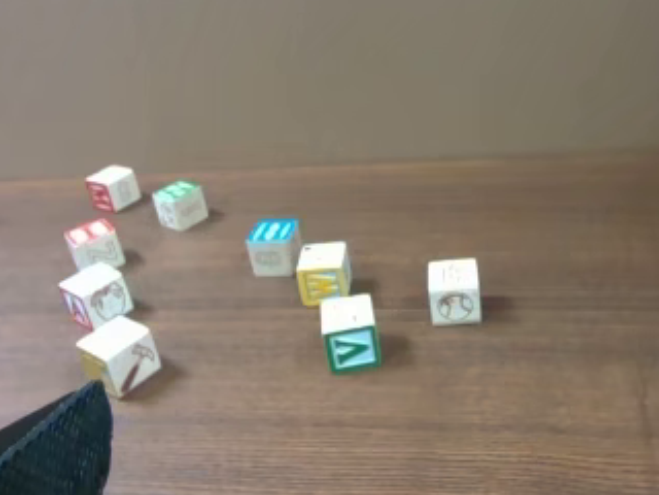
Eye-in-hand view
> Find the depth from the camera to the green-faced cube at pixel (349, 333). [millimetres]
369 mm.
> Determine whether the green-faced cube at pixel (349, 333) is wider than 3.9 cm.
No.
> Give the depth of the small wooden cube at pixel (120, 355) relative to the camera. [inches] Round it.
14 in.
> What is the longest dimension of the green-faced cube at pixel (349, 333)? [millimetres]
40 mm.
